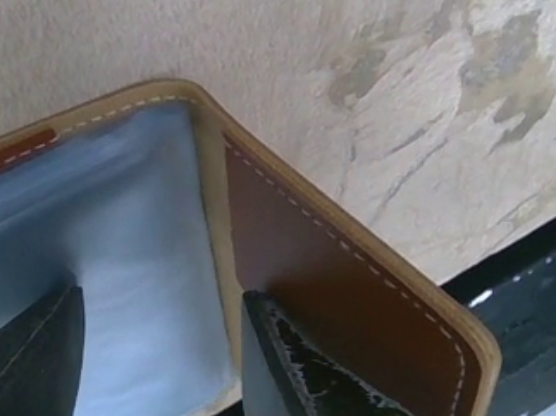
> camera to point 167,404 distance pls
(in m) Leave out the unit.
0.197
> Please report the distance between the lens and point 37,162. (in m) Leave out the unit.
0.132
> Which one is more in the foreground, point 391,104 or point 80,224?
point 80,224
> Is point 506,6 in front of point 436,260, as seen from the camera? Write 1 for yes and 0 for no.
1
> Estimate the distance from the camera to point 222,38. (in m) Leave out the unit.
0.142
